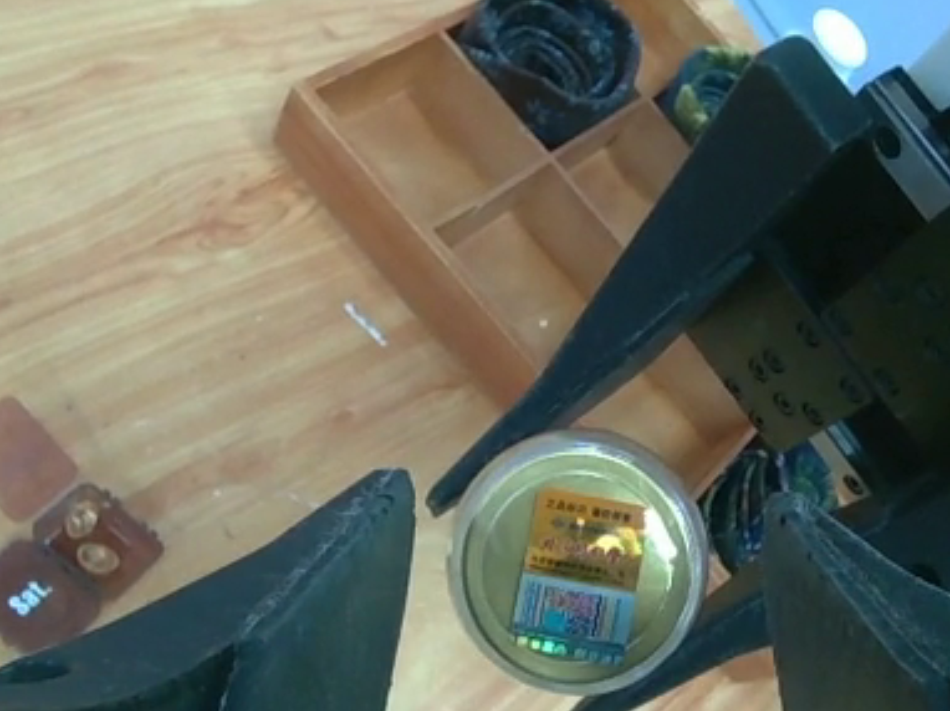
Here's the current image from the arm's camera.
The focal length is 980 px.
In which lateral direction, left or right, does the small reddish-brown box at <85, 528> sit relative to the gripper? Return JSON.

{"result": "left"}

What is the depth gap between the gripper fingertips and the wooden tray at <493, 229>, along the approach direction only, in m? Return JSON.

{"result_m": 0.303}

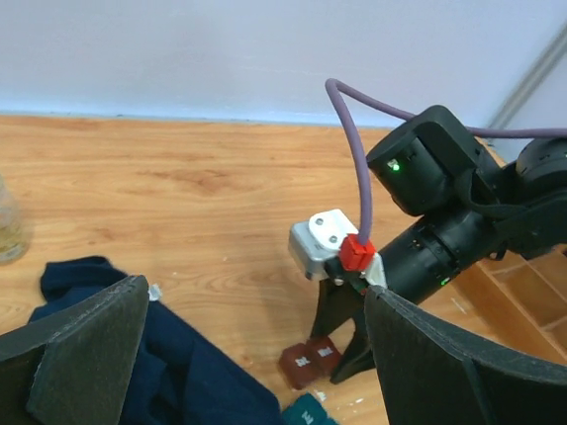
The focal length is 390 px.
In which lateral direction, left or right, does the navy cloth at <196, 417> sit relative to the gripper? Return JSON.

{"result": "left"}

